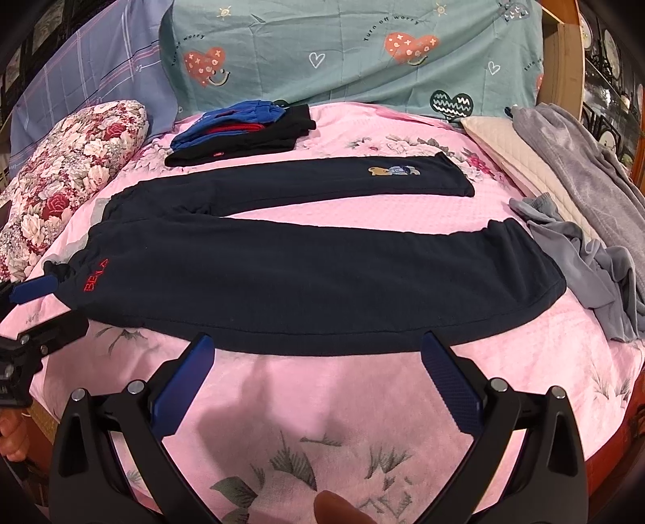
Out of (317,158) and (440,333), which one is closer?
(440,333)

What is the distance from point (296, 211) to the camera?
30.7 centimetres

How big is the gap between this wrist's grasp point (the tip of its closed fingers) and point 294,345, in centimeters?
4.1

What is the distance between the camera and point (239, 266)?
212 millimetres

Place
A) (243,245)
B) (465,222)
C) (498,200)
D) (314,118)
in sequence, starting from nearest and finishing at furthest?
1. (243,245)
2. (465,222)
3. (498,200)
4. (314,118)

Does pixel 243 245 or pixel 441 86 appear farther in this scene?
pixel 441 86

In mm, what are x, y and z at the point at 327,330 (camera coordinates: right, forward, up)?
(6, 168, -47)

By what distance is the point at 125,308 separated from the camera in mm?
175

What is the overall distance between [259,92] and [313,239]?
0.615 meters

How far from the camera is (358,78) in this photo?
1.752ft

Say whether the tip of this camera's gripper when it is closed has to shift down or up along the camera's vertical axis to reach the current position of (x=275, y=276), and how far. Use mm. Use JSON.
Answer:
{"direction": "up", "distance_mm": 25}

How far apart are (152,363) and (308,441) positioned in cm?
12.5

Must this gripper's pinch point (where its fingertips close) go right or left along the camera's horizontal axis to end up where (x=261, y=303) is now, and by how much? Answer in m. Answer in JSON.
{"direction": "left", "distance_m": 0.045}

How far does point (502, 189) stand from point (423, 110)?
381 millimetres

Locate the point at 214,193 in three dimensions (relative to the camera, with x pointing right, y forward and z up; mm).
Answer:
(-139, 301, 93)

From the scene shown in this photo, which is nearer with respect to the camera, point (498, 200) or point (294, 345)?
point (294, 345)

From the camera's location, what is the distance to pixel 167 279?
0.201 metres

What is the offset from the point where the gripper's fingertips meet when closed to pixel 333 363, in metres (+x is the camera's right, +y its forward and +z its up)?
(0.009, 0.024, -0.029)

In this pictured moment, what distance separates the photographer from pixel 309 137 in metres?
0.484

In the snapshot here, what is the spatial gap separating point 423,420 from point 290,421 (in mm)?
79

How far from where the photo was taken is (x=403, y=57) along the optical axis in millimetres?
472

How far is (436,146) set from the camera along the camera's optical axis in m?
0.474

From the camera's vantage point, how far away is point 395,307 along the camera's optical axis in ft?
0.595

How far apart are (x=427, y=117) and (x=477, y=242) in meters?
0.523

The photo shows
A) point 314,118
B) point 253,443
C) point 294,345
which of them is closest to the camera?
point 253,443

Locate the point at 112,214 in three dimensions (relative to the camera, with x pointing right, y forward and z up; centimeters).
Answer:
(-35.2, 30.8, 8.4)

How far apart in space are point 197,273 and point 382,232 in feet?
0.618
